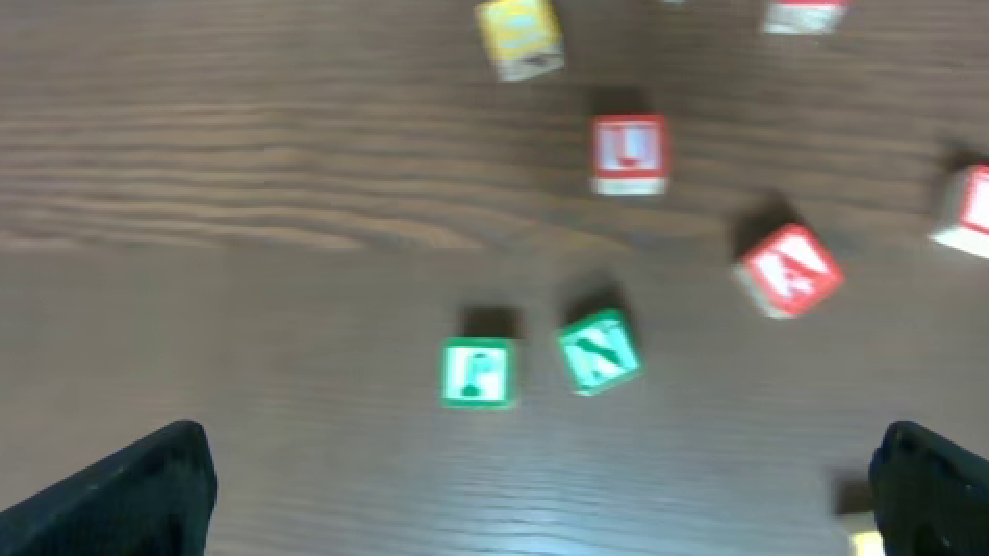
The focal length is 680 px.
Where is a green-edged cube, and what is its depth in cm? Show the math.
Location: (477, 377)
Edges: (442, 372), (513, 372)
Size in pixels = 513 − 442 = 71 px
Actual size ≈ 3.1 cm
Distance = focal length × actual size ÷ size in pixels = 680 × 3.1 ÷ 71 = 29.7 cm
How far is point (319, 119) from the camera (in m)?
0.360
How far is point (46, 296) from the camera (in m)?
0.359
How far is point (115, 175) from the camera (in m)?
0.368
